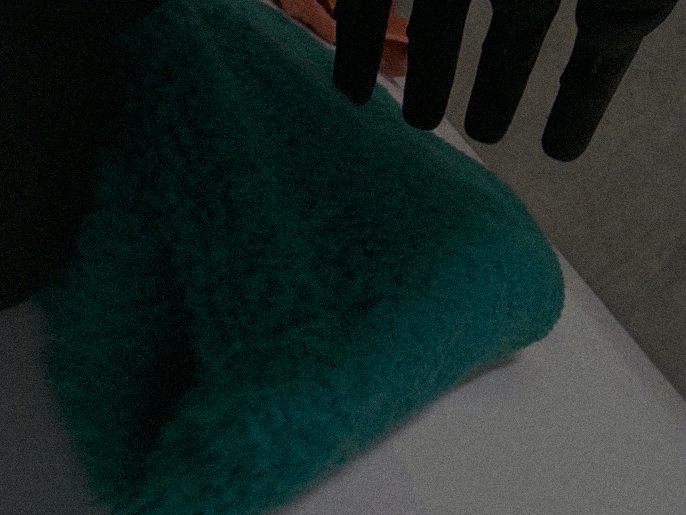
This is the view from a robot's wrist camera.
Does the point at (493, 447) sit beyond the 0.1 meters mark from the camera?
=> yes
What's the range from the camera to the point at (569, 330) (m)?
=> ~0.363 meters
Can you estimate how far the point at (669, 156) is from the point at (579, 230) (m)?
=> ~0.126 meters
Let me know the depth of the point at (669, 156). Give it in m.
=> ~0.584 meters
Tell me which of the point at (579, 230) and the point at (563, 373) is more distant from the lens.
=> the point at (579, 230)
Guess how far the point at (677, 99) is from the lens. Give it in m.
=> ~0.586 meters
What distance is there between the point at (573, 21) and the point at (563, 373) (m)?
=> ~0.564 meters
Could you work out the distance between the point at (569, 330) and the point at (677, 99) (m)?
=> ~0.391 meters
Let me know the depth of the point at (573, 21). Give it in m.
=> ~0.670 meters
